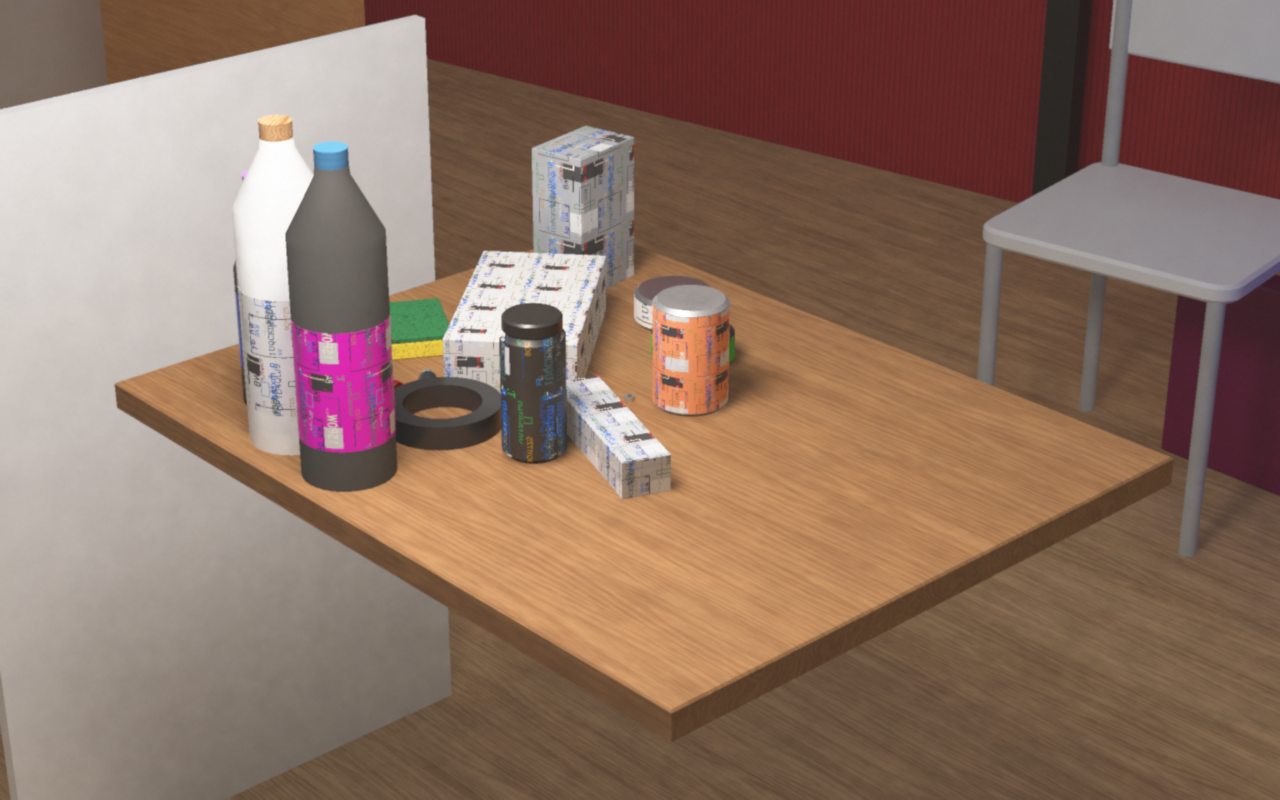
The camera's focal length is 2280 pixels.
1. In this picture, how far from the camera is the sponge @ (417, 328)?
2.33 m or so.
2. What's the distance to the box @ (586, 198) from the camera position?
Estimated at 2.42 m.
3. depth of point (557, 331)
That's 2.06 m.
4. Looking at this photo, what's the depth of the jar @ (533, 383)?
2.07 m from the camera.
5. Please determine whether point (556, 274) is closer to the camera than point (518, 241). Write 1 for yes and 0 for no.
1
